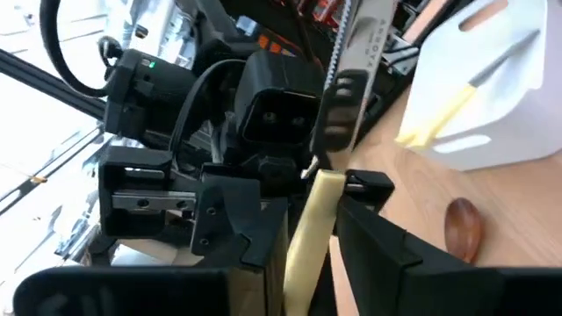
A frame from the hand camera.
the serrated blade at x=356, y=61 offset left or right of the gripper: Right 12 mm
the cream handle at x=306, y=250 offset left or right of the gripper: Left 2 mm
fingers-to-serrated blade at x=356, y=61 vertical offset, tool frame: Up 54 mm
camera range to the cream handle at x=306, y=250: 104 mm
